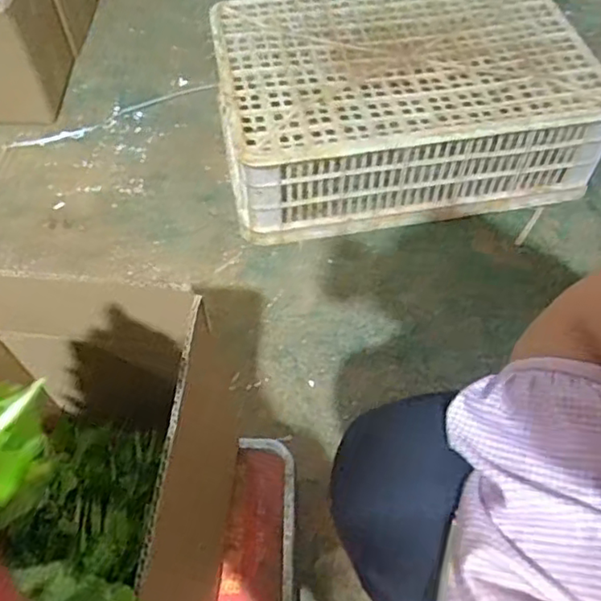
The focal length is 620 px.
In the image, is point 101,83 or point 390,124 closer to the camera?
point 390,124

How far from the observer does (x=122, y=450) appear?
1.928 feet

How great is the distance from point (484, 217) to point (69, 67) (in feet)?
2.561

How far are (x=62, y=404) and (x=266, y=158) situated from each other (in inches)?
15.57

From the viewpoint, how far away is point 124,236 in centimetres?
94.7

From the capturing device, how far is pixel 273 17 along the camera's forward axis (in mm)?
958

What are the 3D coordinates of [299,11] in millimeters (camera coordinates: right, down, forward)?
(-1, -456, 967)

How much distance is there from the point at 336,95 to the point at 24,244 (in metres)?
0.515

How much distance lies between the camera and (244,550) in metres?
0.633

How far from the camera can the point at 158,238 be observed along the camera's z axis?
3.112 ft

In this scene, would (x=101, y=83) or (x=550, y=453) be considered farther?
(x=101, y=83)

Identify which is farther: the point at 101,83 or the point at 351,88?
the point at 101,83

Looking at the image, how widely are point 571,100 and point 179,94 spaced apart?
2.089 ft

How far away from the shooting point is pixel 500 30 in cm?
97.6

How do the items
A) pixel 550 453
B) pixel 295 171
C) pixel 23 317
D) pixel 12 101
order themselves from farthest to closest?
pixel 12 101 > pixel 295 171 > pixel 23 317 > pixel 550 453

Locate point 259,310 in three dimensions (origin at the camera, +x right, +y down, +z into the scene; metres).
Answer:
(-0.058, 0.014, 0.886)

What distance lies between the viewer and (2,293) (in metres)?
0.458

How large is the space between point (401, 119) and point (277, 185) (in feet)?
0.643

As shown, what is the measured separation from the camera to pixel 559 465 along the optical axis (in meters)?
0.301

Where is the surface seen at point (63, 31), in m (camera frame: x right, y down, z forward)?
(-0.421, -0.477, 1.089)

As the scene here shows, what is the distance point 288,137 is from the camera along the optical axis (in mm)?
837

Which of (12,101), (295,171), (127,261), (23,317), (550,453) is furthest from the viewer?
(12,101)

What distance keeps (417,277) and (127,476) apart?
51.9 centimetres
